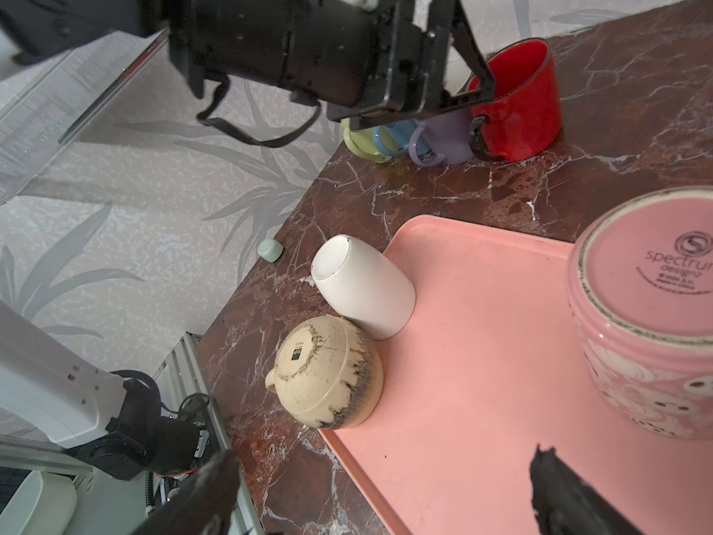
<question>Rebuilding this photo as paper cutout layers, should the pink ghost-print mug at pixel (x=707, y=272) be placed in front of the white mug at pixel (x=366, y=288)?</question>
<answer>yes</answer>
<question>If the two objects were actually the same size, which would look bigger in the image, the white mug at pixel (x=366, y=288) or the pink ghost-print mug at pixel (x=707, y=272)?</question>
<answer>the pink ghost-print mug</answer>
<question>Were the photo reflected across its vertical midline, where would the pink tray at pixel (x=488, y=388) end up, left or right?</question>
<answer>left</answer>
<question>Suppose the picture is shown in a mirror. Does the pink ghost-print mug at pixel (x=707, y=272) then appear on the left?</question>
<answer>yes</answer>
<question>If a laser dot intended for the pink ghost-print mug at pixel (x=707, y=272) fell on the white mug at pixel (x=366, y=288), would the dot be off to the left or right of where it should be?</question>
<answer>left</answer>
